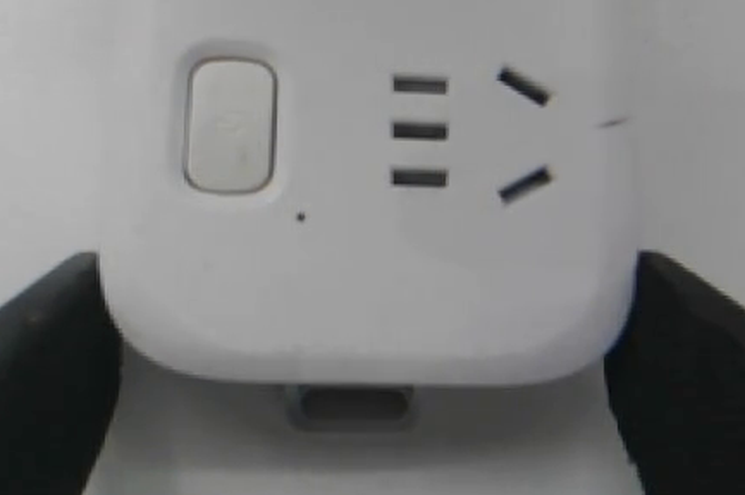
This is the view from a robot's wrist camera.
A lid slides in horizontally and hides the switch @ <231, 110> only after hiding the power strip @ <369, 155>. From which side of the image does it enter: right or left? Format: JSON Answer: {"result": "right"}
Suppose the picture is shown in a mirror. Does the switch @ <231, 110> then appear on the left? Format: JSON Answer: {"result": "no"}
